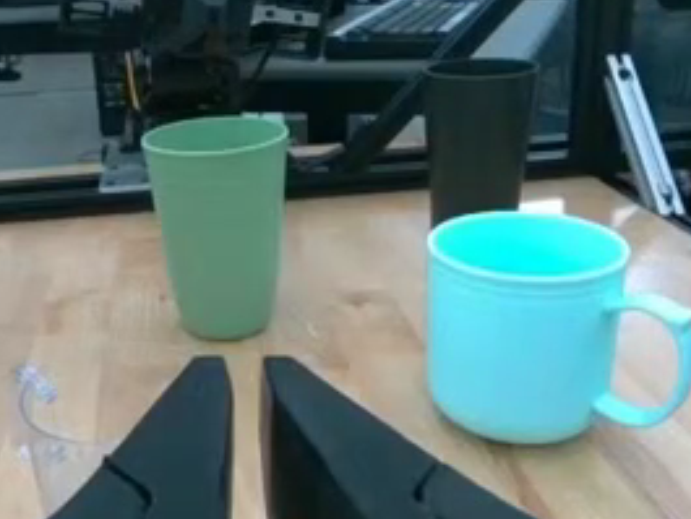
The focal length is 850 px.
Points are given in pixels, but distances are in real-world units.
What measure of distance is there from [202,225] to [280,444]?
39.5 centimetres

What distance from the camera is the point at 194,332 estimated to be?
1.691ft

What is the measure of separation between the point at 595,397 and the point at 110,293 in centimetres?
32.2

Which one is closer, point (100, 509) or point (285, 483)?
point (100, 509)

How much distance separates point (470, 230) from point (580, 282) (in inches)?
3.14

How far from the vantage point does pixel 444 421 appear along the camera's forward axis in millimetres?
436

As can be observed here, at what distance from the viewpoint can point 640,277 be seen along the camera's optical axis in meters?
0.60

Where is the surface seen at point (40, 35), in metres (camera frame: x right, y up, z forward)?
(-0.426, 0.316, 1.122)

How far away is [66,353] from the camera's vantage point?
49.7 centimetres

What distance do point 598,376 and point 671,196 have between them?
0.37 m

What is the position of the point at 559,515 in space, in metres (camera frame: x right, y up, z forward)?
(0.085, -0.105, 0.373)

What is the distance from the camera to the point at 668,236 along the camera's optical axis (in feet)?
2.21

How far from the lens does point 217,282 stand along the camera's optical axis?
1.622 ft

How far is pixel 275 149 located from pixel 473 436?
0.600 feet

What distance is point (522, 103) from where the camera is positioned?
1.974 ft

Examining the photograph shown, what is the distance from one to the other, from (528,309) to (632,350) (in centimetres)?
15.4

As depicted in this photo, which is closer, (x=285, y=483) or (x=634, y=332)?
(x=285, y=483)

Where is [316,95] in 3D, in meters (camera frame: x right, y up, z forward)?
(-0.039, 0.196, 1.022)

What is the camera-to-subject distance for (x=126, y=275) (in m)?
0.60

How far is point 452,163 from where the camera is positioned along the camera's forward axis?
2.023 feet

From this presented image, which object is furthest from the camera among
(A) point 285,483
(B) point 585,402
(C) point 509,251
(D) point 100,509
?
(C) point 509,251

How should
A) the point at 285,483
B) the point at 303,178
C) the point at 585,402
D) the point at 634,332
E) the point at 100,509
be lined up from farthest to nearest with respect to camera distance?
the point at 303,178 > the point at 634,332 > the point at 585,402 > the point at 285,483 > the point at 100,509

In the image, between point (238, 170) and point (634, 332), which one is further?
point (634, 332)
